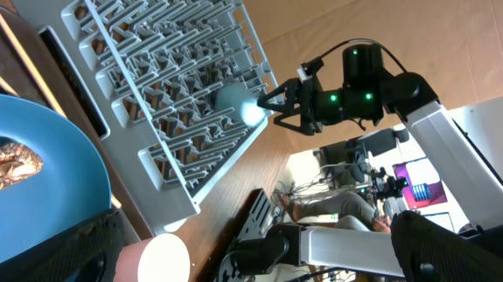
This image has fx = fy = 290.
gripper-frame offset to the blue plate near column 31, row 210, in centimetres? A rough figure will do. left 24 centimeters / down 14 centimeters / forward 15 centimeters
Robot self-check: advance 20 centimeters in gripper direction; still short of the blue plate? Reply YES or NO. NO
